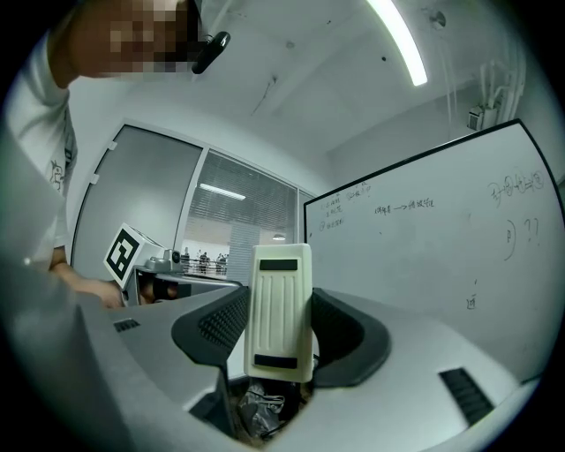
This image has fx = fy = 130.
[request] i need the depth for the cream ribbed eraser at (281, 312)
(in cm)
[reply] 9.0
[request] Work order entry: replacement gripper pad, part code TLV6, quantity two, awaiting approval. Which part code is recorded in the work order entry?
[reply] The part code recorded in the work order entry is TLV6.
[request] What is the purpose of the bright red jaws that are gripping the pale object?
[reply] The jaws gripping the pale object are black rather than bright red, and they are holding it in place.
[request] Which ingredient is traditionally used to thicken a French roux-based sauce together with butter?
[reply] Wheat flour
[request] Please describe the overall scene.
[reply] The view shows an indoor room through a wide-angle lens, with a gripper holding a pale, ribbed object in the foreground. A person stands at the left near a block bearing a black-and-white marker pattern, and a large whiteboard with handwriting stands at the right. Behind them are a door and an interior window with blinds.
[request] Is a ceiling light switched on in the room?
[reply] Yes, a bright light is glowing on the ceiling.
